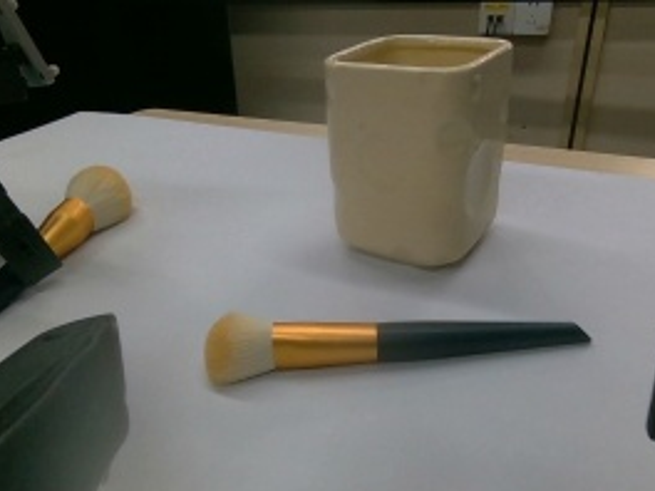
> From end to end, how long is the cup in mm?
135 millimetres
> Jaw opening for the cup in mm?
95 millimetres
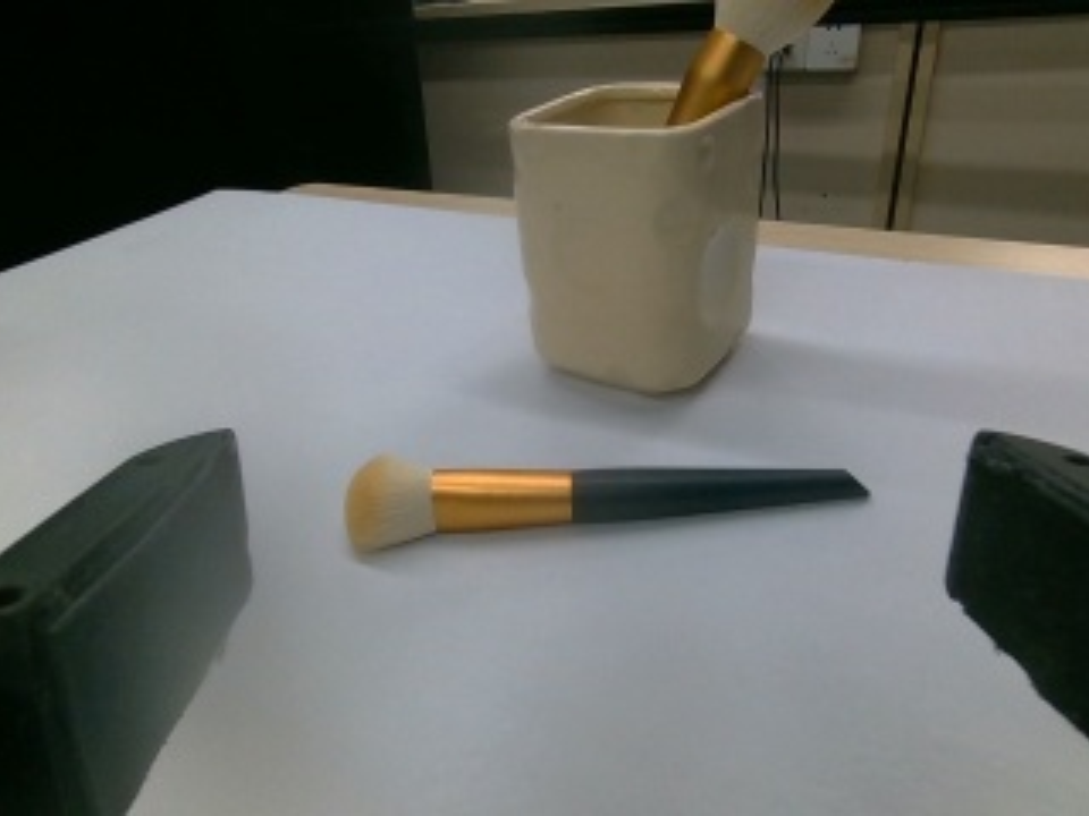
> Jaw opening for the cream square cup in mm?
96 millimetres
